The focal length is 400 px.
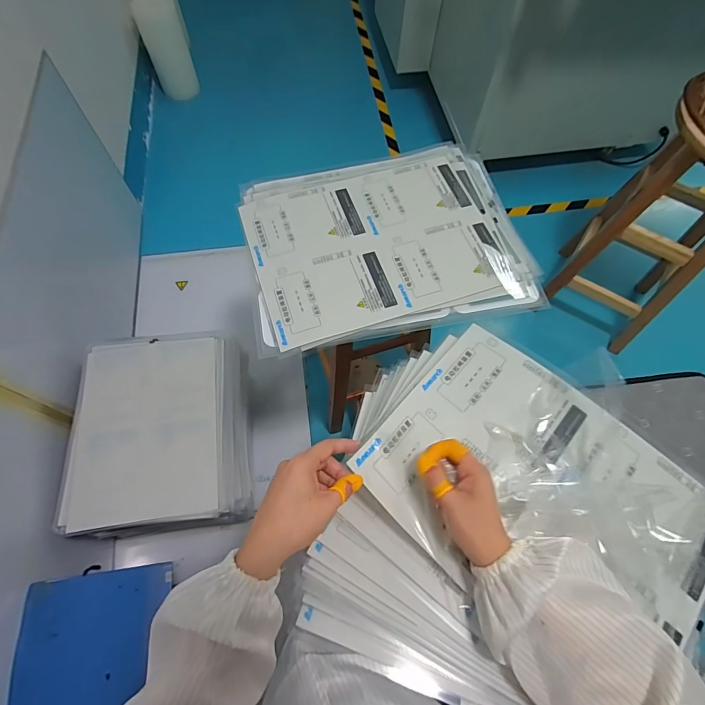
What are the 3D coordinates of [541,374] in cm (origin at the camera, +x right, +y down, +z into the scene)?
(24.4, 2.9, 51.9)

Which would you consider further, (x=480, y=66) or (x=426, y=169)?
(x=480, y=66)

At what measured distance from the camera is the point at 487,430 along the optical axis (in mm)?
492

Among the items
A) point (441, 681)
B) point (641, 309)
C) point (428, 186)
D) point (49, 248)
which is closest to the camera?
point (441, 681)

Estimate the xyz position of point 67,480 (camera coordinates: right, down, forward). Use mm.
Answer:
(-595, 267, 840)

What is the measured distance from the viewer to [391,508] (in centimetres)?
42.8

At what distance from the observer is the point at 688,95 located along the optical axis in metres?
0.799

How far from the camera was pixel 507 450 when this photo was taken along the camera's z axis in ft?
1.578

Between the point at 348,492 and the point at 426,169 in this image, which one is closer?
the point at 348,492

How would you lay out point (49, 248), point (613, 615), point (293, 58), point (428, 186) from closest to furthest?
point (613, 615) → point (428, 186) → point (49, 248) → point (293, 58)

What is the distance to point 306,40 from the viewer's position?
212.0 cm

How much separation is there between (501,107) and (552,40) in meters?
0.207

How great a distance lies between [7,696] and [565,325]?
1.580 metres

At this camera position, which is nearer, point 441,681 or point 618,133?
point 441,681

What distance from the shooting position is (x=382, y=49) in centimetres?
182.0

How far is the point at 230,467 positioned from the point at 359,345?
0.387 m

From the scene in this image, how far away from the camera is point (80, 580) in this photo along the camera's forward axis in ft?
2.370

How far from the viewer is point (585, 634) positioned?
0.342 metres

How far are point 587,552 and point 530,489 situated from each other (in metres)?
0.077

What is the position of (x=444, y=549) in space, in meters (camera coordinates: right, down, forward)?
(0.097, 0.207, 0.425)

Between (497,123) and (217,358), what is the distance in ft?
3.945

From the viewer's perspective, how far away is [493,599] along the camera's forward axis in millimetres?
366

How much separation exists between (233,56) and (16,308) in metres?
1.871
